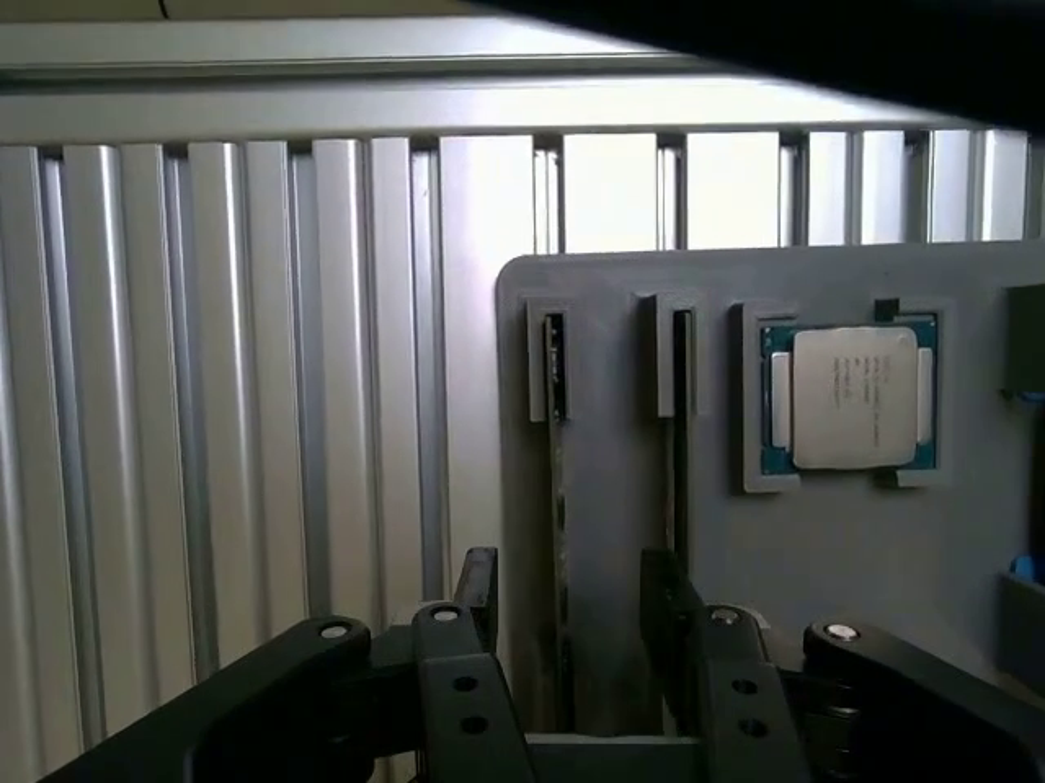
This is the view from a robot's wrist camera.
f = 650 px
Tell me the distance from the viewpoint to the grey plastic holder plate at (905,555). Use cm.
approx. 20.9 cm

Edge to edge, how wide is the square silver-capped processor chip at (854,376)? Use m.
approx. 0.037 m

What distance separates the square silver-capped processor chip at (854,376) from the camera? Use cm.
approx. 19.0 cm

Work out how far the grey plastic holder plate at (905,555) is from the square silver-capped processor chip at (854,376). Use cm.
approx. 6.7 cm

